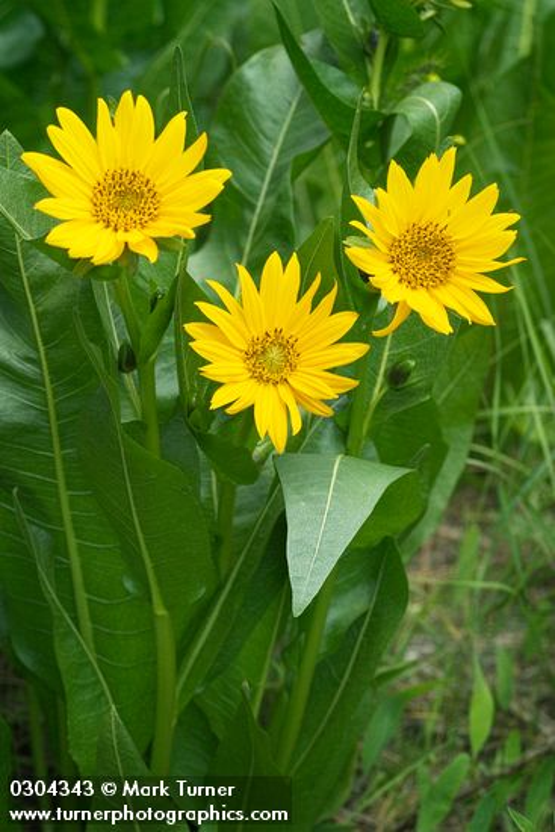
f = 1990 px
Input: Grasp planning: width of the flower center disc at x=124, y=200?
Output: Around 2.5 centimeters
Input: the flower stalk at x=304, y=675, width
Output: Around 0.7 centimeters
Input: How wide do my fingers need to spread to hold the yellow flower at x=123, y=182?
Output: Around 6.9 centimeters
Input: Do you think the flower stalk at x=304, y=675 or the flower center disc at x=124, y=200 is closer to the camera?
Output: The flower center disc
